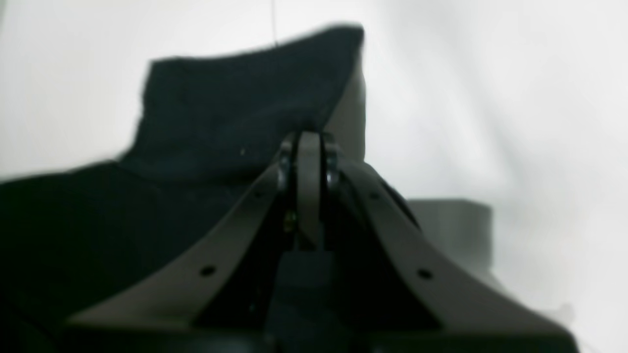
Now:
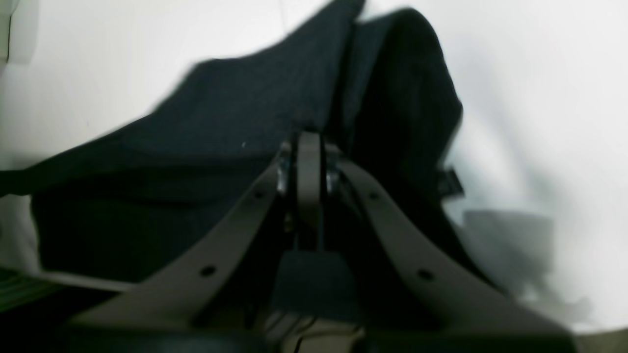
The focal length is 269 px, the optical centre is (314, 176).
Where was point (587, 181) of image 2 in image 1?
out of view
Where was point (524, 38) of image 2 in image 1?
out of view
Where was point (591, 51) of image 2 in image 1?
out of view
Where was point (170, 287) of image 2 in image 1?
on the gripper
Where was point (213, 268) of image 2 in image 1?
on the gripper
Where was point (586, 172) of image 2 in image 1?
out of view
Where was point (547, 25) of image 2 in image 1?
out of view
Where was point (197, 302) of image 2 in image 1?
on the gripper
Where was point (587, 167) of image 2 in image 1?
out of view
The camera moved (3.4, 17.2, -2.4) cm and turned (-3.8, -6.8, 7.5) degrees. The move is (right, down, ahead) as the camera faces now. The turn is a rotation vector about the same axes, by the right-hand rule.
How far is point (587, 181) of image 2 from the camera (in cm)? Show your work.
In image 1: out of view, so can't triangulate
Depth by eye ≈ 15.6 cm
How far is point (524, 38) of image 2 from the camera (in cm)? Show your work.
In image 1: out of view, so can't triangulate
Depth by eye ≈ 16.3 cm
